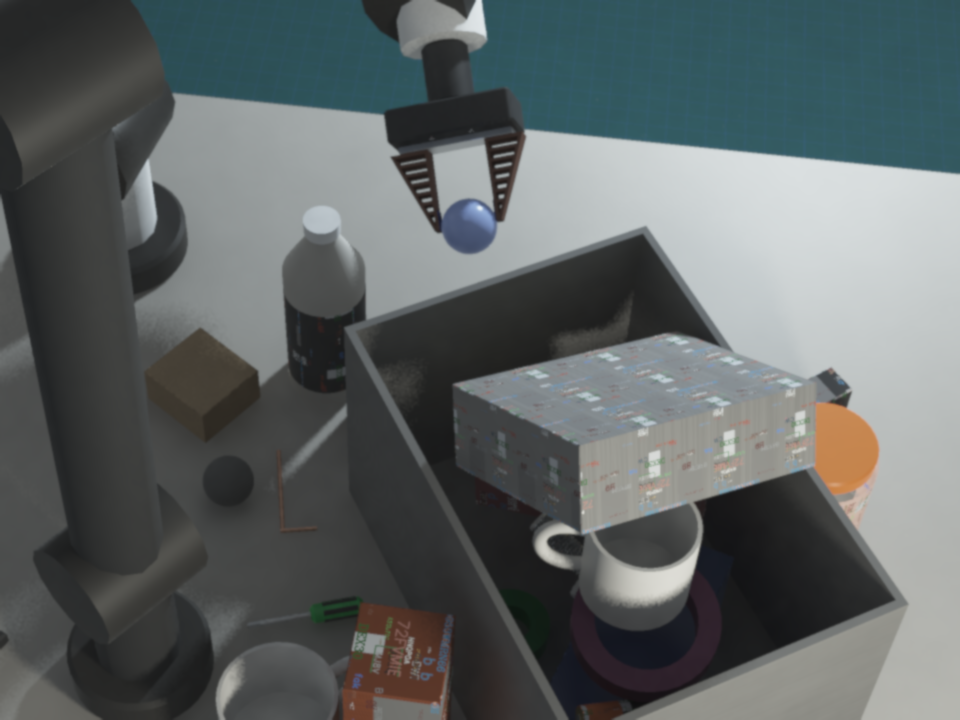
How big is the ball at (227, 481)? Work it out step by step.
Actual size: about 4.2 cm
Endpoints: (210, 499), (246, 463)
Size in the image = sqrt((246 - 210)^2 + (499 - 463)^2) = 51 px
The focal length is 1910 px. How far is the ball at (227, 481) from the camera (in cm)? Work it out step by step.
Distance = focal length * actual size / size in the image = 1910 * 4.2 / 51 = 157.3 cm
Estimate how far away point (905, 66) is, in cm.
325.8
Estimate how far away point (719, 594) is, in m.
1.492
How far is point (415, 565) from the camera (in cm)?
148.1
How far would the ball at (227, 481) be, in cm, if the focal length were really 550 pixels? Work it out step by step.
Distance = focal length * actual size / size in the image = 550 * 4.2 / 51 = 45.3 cm
